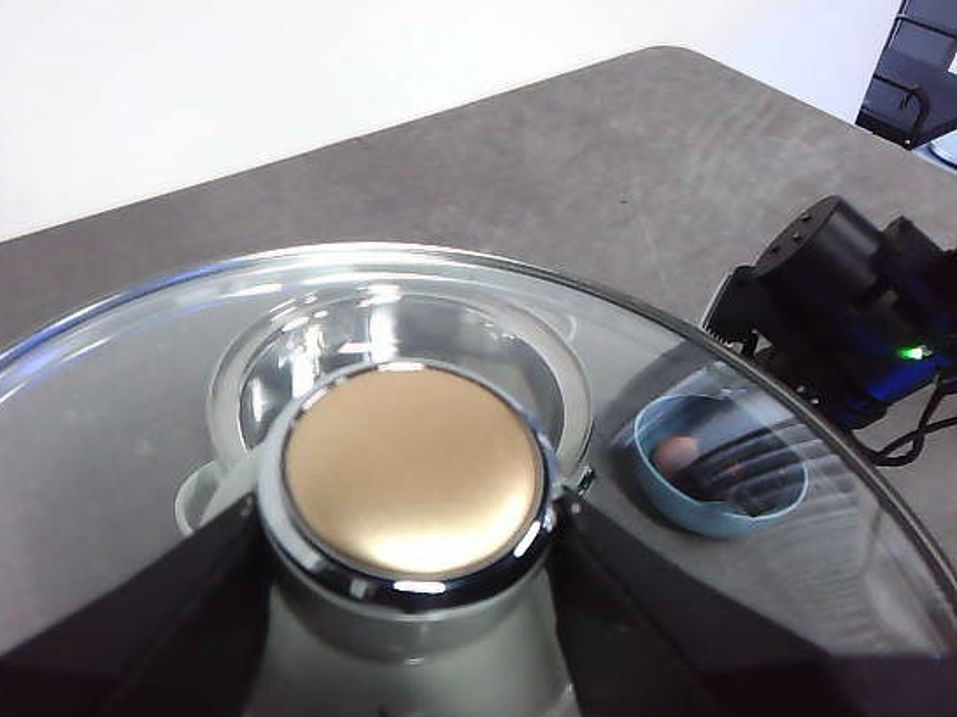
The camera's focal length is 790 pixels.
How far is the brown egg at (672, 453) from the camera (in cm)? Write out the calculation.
True size ≈ 3.2 cm
Edges: (655, 467), (693, 439)
Size in pixels = √((693 - 655)² + (467 - 439)²) = 47 px
Depth = focal length × true size / size in pixels = 790 × 3.2 / 47 = 53.8 cm
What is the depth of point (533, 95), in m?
1.058
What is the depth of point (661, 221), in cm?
84.8
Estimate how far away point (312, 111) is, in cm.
93.3
